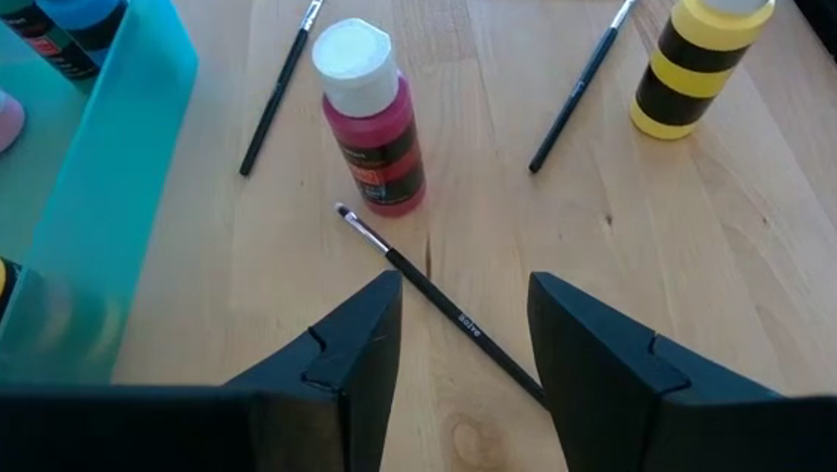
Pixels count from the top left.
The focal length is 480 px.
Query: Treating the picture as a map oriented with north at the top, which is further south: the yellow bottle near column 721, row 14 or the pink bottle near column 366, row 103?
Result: The pink bottle.
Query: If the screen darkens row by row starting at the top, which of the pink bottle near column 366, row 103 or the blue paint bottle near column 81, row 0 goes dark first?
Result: The blue paint bottle.
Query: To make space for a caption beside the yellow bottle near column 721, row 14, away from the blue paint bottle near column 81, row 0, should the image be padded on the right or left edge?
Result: Right.
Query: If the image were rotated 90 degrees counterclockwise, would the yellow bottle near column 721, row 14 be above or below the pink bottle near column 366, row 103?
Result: Above.
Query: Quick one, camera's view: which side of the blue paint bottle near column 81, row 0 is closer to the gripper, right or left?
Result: Right.
